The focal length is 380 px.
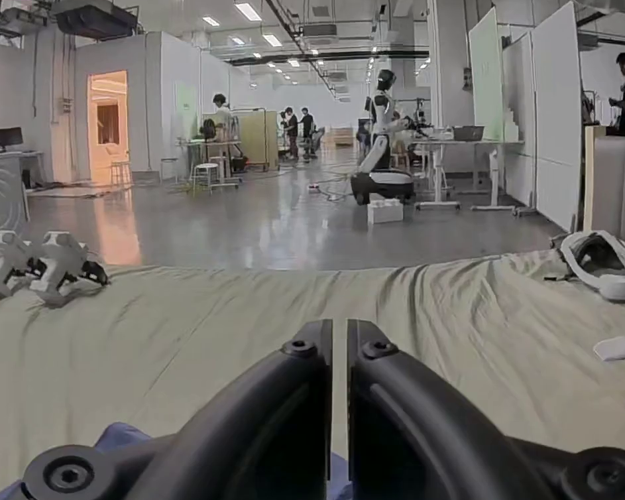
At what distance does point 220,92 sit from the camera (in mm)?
6888

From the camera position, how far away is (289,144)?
6753 millimetres

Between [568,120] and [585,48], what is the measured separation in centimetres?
648.3

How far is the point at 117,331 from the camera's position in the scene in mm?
744

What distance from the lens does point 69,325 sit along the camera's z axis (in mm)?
744

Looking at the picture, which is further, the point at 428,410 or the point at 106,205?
the point at 106,205

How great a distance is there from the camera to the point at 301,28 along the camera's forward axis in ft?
21.265

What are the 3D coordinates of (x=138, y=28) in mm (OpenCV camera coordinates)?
(-3576, -4188, 6093)

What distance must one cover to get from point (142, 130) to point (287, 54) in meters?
3.206

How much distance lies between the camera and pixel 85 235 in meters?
3.636

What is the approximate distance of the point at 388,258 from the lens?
2.626 meters

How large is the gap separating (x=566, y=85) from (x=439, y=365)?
105.52 inches

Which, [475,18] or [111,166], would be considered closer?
[475,18]

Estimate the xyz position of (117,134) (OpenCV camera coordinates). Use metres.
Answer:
(-3.975, -2.146, 6.739)

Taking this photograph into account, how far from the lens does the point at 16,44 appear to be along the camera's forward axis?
5.108m

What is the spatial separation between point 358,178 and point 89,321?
3.717 metres

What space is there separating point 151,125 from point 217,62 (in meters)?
1.858

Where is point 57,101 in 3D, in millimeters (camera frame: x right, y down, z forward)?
(-5075, -2589, 5925)

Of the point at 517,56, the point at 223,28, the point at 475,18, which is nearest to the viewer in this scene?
the point at 517,56

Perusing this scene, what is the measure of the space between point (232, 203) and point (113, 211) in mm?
1638

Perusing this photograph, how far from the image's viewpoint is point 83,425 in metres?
0.465

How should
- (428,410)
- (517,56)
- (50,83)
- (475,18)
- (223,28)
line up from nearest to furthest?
(428,410) < (517,56) < (475,18) < (50,83) < (223,28)
